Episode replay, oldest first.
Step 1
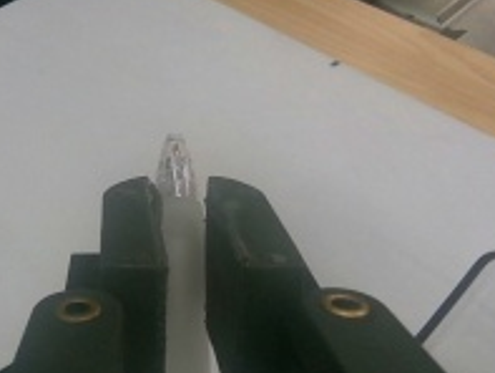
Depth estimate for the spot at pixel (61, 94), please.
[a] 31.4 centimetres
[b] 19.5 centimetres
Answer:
a
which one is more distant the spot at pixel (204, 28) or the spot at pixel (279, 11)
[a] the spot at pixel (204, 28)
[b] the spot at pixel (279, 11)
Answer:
b
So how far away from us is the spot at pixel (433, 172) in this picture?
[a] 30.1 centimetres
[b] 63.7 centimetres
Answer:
a
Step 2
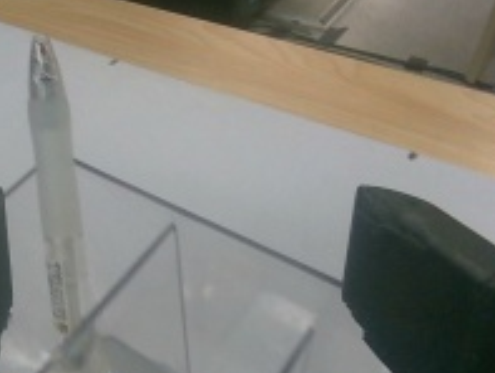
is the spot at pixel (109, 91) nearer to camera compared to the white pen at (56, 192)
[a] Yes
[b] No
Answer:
b
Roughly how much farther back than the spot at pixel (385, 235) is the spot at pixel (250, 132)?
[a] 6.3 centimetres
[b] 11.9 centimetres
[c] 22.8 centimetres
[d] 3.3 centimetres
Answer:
c
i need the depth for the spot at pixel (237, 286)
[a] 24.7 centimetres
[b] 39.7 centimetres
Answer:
a
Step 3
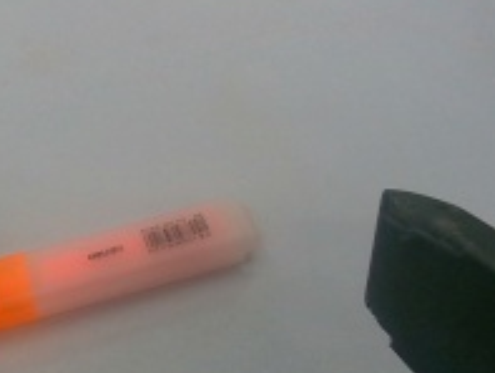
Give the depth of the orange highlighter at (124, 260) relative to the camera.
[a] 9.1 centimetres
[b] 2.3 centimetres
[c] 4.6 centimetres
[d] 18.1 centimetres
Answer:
d
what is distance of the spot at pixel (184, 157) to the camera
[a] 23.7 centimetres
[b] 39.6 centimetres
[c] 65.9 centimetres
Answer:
a
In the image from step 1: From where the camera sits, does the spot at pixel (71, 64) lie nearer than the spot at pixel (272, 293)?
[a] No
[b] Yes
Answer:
a
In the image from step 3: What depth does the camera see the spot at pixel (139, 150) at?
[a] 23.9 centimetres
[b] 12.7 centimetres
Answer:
a
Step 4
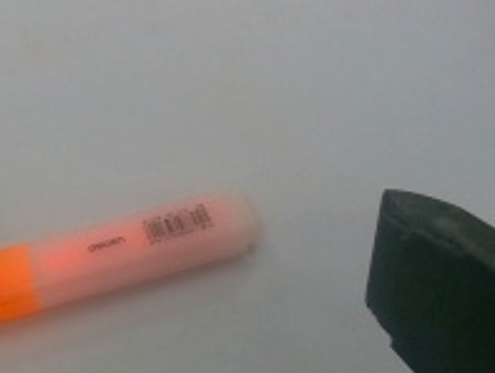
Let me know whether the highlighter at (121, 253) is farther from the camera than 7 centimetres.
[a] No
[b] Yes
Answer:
b
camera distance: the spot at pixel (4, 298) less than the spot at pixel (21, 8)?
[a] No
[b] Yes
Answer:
b
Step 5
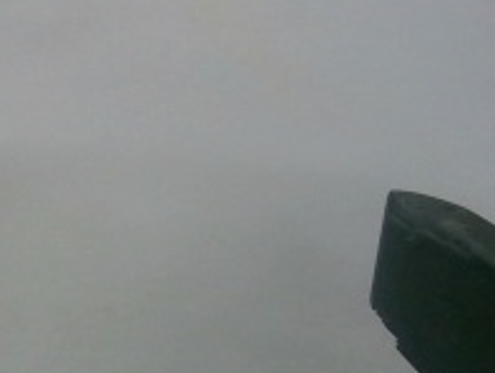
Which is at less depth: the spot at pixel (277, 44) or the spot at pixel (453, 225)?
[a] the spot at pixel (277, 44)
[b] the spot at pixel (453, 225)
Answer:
b
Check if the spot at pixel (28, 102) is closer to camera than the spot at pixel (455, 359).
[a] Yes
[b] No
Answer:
b
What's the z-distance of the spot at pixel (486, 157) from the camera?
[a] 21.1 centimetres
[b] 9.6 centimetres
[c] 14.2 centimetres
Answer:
a
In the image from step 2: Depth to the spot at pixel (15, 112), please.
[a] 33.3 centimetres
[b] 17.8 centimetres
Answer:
a
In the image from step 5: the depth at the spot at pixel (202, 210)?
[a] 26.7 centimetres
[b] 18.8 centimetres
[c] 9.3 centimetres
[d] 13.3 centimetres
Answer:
b
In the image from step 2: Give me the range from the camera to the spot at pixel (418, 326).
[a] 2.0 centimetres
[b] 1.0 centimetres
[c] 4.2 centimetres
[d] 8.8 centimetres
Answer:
d
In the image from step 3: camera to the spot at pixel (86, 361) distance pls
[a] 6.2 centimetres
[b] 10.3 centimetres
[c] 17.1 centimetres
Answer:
c
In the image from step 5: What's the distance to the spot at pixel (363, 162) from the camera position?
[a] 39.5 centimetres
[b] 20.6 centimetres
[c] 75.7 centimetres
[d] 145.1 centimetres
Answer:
b
